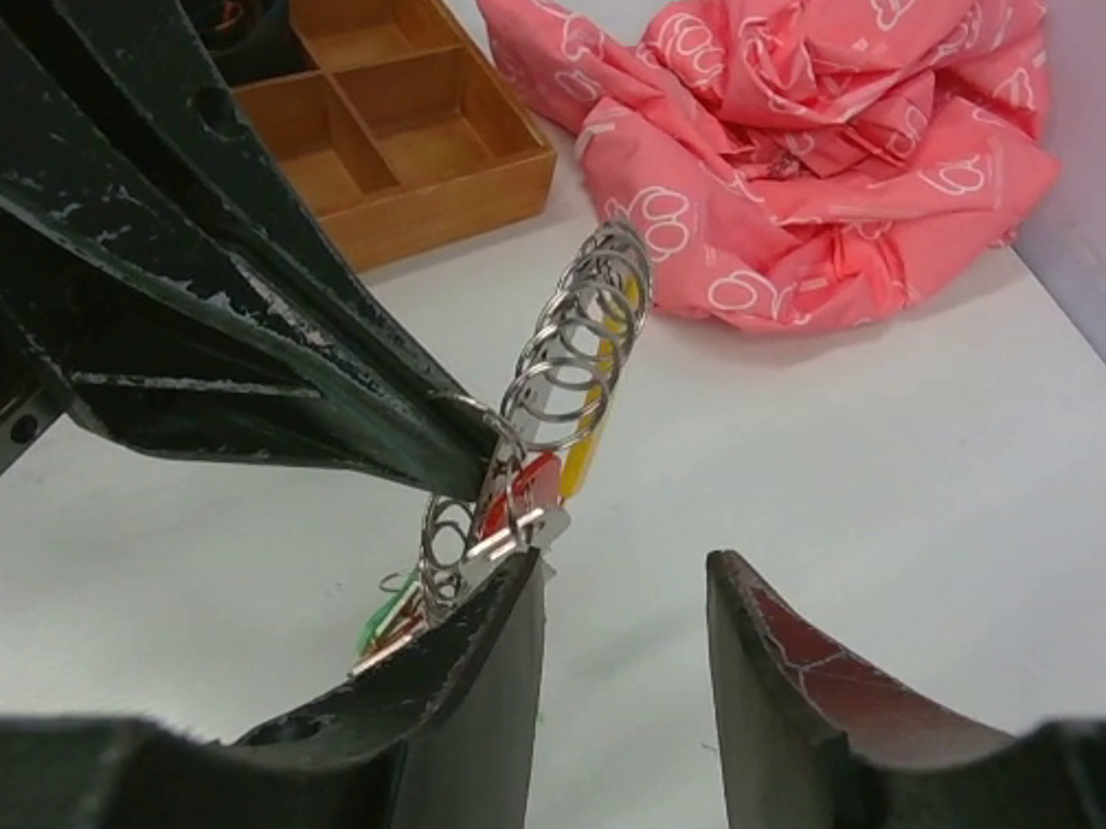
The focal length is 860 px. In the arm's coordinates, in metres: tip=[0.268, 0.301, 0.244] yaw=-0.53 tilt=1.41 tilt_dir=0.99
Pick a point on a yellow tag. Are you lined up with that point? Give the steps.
Yellow tag: at (580, 457)
Going straight down, the gripper lands at: (465, 785)
Gap right in the picture: about -0.004 m
Gap up in the picture: about 0.033 m
Picture right, in the arm's axes = (cos(yaw), sin(yaw)) = (cos(-0.53), sin(-0.53)) = (0.863, -0.506)
Picture up, in the arm's axes = (-sin(yaw), cos(yaw)) = (0.506, 0.863)
Move = gap right * picture right + gap up * picture up = -0.004 * (0.863, -0.506) + 0.033 * (0.506, 0.863) = (0.013, 0.031) m
New position = tip + move = (0.268, 0.301) + (0.013, 0.031) = (0.281, 0.332) m
Distance to move = sqrt(0.013^2 + 0.031^2) = 0.034 m
Lined up (within 0.02 m)? 0.034 >= 0.02, so no
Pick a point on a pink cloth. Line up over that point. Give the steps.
Pink cloth: at (815, 132)
Going straight down, the gripper lands at: (465, 785)
Gap right in the picture: about 0.168 m
Gap up in the picture: about 0.373 m
Picture right, in the arm's axes = (cos(yaw), sin(yaw)) = (cos(-0.53), sin(-0.53)) = (0.863, -0.506)
Picture up, in the arm's axes = (-sin(yaw), cos(yaw)) = (0.506, 0.863)
Move = gap right * picture right + gap up * picture up = 0.168 * (0.863, -0.506) + 0.373 * (0.506, 0.863) = (0.334, 0.237) m
New position = tip + move = (0.268, 0.301) + (0.334, 0.237) = (0.602, 0.538) m
Distance to move = sqrt(0.334^2 + 0.237^2) = 0.410 m
Already lined up (within 0.02 m)? 0.410 >= 0.02, so no
